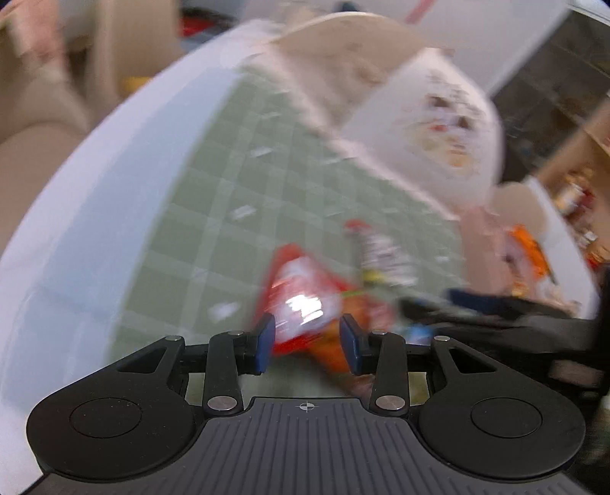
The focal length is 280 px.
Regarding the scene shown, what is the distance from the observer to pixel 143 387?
0.06m

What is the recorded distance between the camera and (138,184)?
0.722ft

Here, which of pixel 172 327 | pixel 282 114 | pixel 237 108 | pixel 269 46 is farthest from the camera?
pixel 269 46

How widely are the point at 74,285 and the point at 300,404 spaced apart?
185mm

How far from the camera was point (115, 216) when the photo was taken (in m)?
0.19

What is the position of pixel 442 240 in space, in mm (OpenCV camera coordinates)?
(223, -17, 431)

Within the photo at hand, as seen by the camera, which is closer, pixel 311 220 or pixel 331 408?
pixel 331 408

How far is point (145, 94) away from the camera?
0.28 meters

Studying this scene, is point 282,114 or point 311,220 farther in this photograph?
point 282,114

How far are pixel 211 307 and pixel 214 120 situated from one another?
240mm

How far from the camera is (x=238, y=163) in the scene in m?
0.29

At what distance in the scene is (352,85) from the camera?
0.56 m

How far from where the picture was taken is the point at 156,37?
0.63m

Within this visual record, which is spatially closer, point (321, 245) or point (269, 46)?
point (321, 245)

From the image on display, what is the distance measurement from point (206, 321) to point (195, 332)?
13 millimetres

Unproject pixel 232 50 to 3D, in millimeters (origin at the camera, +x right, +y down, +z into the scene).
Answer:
(-153, -417, 471)

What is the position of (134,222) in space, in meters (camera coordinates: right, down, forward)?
(-0.140, -0.023, 0.200)

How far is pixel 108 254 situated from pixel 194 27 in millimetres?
3290

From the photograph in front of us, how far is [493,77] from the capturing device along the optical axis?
4.921 feet

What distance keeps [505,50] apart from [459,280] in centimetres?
213.4

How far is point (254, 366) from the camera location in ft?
0.30

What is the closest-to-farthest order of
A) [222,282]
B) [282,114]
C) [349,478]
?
[349,478] < [222,282] < [282,114]

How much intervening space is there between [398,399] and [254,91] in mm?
462
